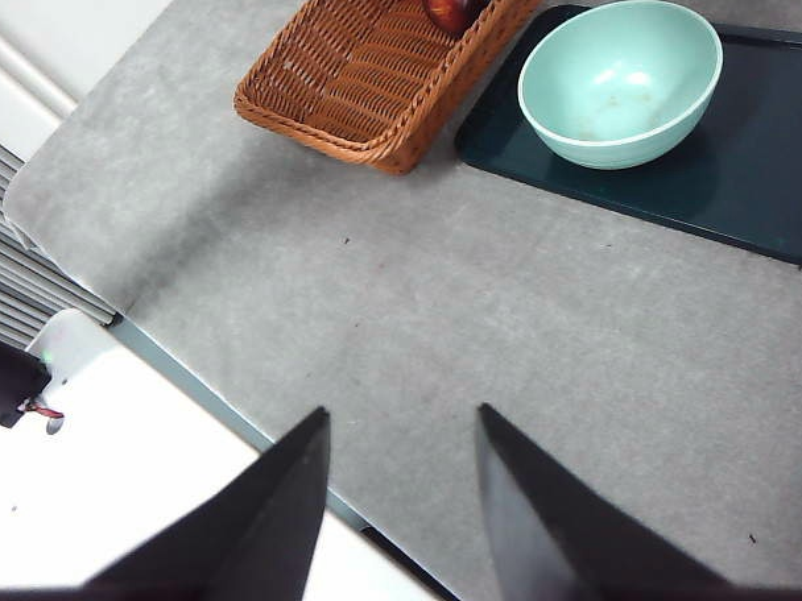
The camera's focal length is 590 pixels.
Question: What's the straight-line gap from fingertip to the mint-green bowl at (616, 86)? (Unit: centimeters) Format: JSON
Answer: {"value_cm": 37.6}

